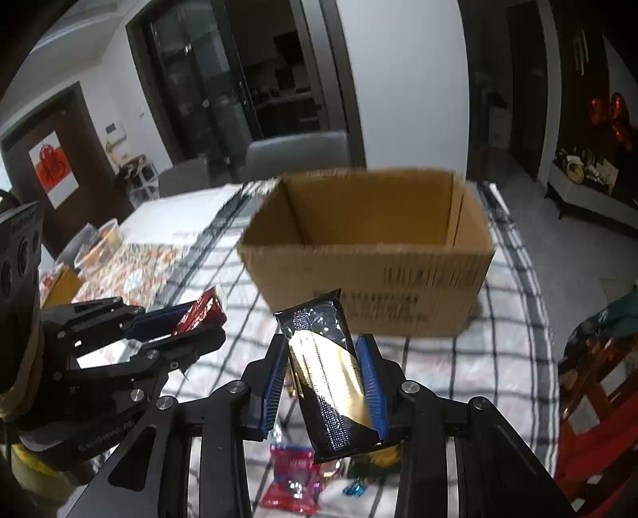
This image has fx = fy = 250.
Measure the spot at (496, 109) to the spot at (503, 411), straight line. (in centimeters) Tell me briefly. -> 347.4 centimeters or so.
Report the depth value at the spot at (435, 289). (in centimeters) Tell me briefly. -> It's 20.2 centimeters away.
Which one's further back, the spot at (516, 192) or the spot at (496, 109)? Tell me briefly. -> I think the spot at (496, 109).
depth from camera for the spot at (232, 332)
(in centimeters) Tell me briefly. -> Roughly 34.5 centimeters from the viewpoint.
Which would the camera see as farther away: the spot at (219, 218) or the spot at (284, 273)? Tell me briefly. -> The spot at (219, 218) sits farther back.
